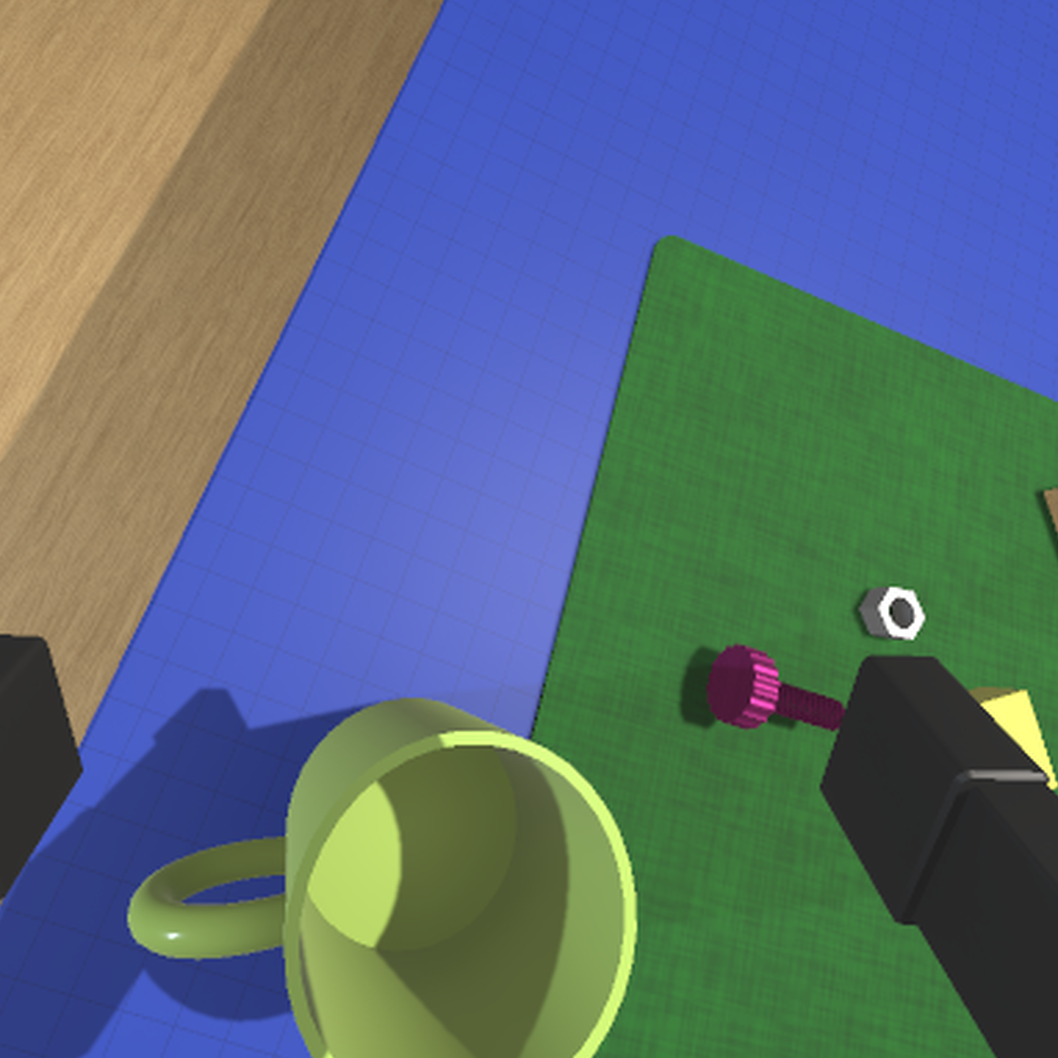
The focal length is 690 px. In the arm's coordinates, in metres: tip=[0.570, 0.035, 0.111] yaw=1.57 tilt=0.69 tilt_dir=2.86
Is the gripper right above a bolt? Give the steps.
Bolt: pixel (757, 688)
Spot straight below the gripper: (350, 663)
Offset right in the picture ≈ 0.137 m
Offset up in the picture ≈ -0.005 m
Picture right, in the arm's axes = (cos(yaw), sin(yaw)) = (cos(1.57), sin(1.57)) = (0.001, 1.000)
Picture up, in the arm's axes = (-sin(yaw), cos(yaw)) = (-1.000, 0.001)
Move = offset right × picture right + offset up × picture up = 0.137 × (0.001, 1.000) + (-0.005) × (-1.000, 0.001) = (0.005, 0.137) m
New position = tip + move = (0.570, 0.035) + (0.005, 0.137) = (0.575, 0.172) m
Length of the move = √(0.005² + 0.137²) = 0.137 m
Lined up (within 0.02 m)? 0.137 ≥ 0.02, so no
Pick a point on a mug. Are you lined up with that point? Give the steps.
Mug: pixel (427, 918)
Spot straight below the gripper: (350, 663)
Offset right in the picture ≈ 0.028 m
Offset up in the picture ≈ -0.079 m
Picture right, in the arm's axes = (cos(yaw), sin(yaw)) = (cos(1.57), sin(1.57)) = (0.001, 1.000)
Picture up, in the arm's axes = (-sin(yaw), cos(yaw)) = (-1.000, 0.001)
Move = offset right × picture right + offset up × picture up = 0.028 × (0.001, 1.000) + (-0.079) × (-1.000, 0.001) = (0.079, 0.028) m
New position = tip + move = (0.570, 0.035) + (0.079, 0.028) = (0.649, 0.063) m
Length of the move = √(0.079² + 0.028²) = 0.084 m
Lined up (within 0.02 m)? 0.084 ≥ 0.02, so no
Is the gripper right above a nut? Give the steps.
Nut: pixel (901, 610)
Spot straight below the gripper: (350, 663)
Offset right in the picture ≈ 0.225 m
Offset up in the picture ≈ 0.024 m
Picture right, in the arm's axes = (cos(yaw), sin(yaw)) = (cos(1.57), sin(1.57)) = (0.001, 1.000)
Picture up, in the arm's axes = (-sin(yaw), cos(yaw)) = (-1.000, 0.001)
Move = offset right × picture right + offset up × picture up = 0.225 × (0.001, 1.000) + 0.024 × (-1.000, 0.001) = (-0.024, 0.225) m
New position = tip + move = (0.570, 0.035) + (-0.024, 0.225) = (0.546, 0.260) m
Length of the move = √((-0.024)² + 0.225²) = 0.226 m
Lined up (within 0.02 m)? 0.226 ≥ 0.02, so no
